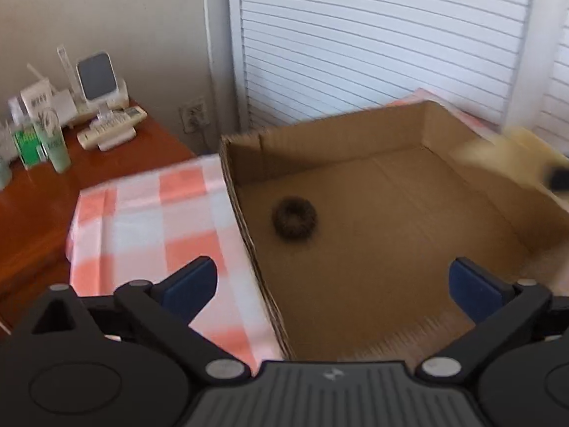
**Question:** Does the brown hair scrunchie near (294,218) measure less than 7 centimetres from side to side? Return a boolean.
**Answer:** true

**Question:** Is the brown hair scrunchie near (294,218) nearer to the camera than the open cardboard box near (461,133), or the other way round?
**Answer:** The brown hair scrunchie is nearer.

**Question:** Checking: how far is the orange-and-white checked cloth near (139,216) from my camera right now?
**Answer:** 35.1 centimetres or so.

